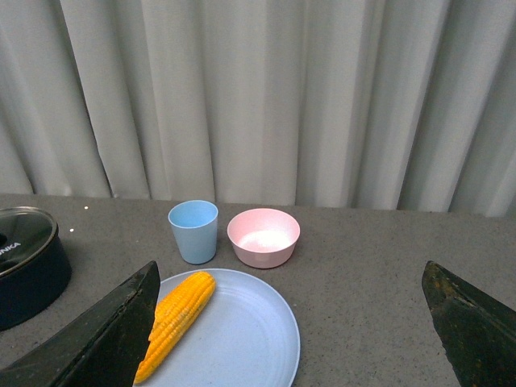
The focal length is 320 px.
The distance separating the pot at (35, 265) from the fingertips is 17 inches.
For the fingers to line up with the corn, the hand should shift 4 inches left.
Ignoring sideways offset, the corn is ahead of the fingertips along the tool axis by 8 inches.
